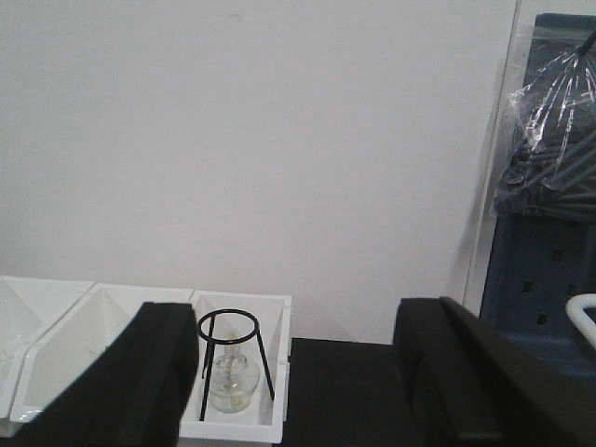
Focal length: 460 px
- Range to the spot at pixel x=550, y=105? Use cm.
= 63.2
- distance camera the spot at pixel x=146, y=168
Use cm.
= 74.1
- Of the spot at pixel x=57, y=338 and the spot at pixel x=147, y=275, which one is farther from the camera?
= spot at pixel x=147, y=275
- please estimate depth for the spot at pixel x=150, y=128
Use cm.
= 72.2
